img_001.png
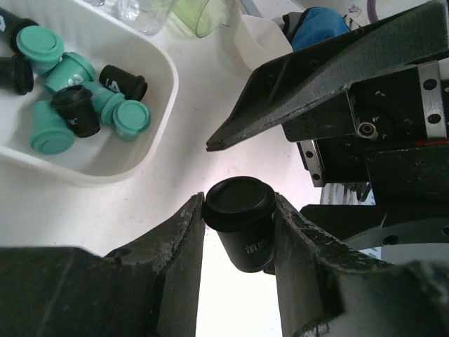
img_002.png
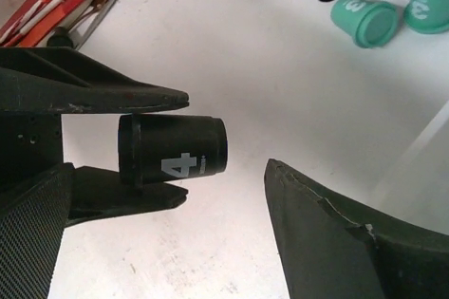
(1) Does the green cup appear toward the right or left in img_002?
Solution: Right.
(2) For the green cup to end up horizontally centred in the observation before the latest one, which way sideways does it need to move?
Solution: Right.
